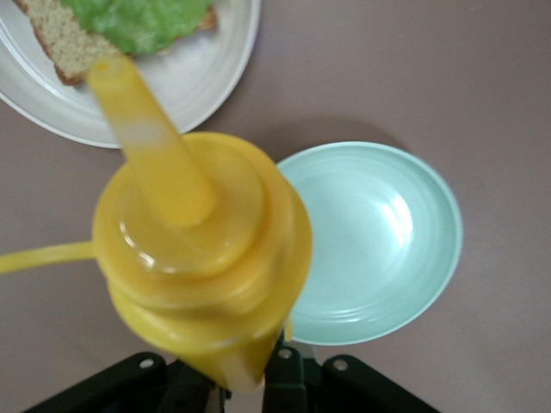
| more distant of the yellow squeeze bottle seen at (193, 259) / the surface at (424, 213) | surface at (424, 213) |
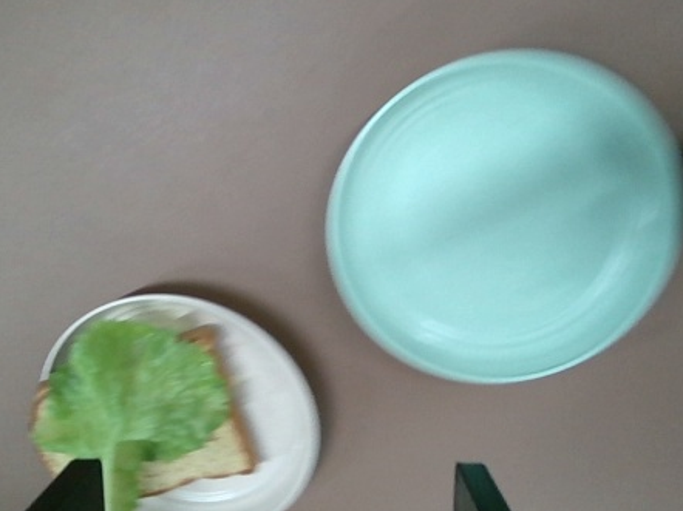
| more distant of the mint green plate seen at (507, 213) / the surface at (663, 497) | surface at (663, 497) |
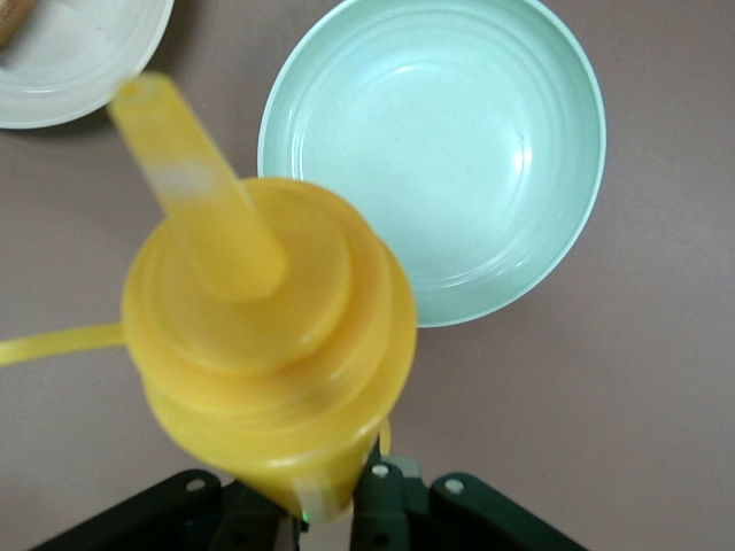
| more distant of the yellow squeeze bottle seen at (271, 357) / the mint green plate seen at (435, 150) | mint green plate |
